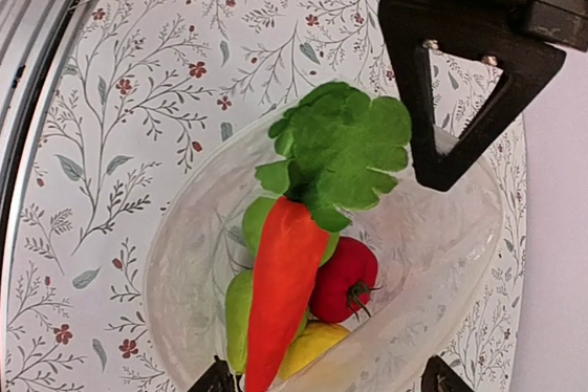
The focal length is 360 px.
Is the gripper to the right or left of the carrot in the image?
right
camera-relative depth of the lemon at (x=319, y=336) versus the carrot: closer or farther?
farther
Considering only the vertical axis of the image, is the carrot down or up from the lemon?
up
Which way should the gripper move sideways to line up with the red fruit at (x=347, y=279), left or right?
right
To reach where the red fruit at (x=347, y=279) sits, must the carrot move closer to the camera or farther from the camera?
farther
